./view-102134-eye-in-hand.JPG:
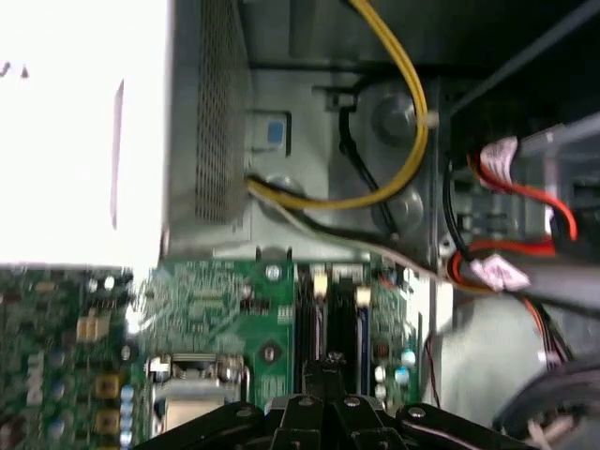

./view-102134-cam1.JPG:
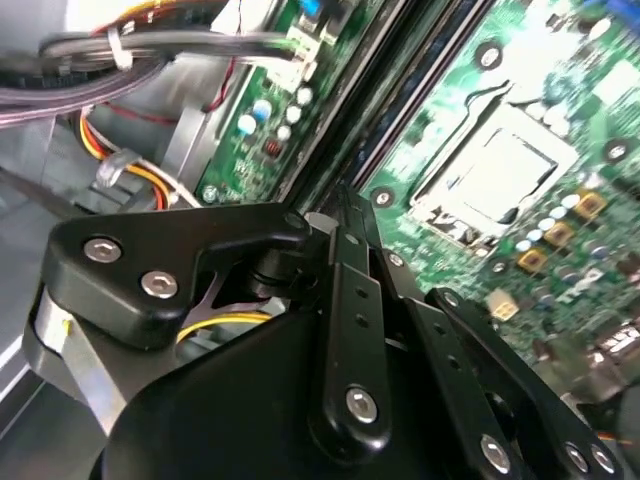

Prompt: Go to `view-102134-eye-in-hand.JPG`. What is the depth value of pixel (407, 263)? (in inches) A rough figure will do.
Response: 8

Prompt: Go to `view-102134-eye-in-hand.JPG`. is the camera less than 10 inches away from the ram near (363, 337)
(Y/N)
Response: Y

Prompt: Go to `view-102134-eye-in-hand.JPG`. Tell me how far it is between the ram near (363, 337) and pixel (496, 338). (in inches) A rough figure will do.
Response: 4

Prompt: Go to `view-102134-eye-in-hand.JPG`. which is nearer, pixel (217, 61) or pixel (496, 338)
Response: pixel (217, 61)

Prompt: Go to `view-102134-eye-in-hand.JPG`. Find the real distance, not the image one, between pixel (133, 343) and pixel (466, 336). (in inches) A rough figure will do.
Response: 7

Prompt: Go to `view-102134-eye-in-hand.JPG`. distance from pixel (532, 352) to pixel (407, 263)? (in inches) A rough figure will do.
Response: 4

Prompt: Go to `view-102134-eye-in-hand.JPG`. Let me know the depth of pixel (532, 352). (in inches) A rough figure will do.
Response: 9

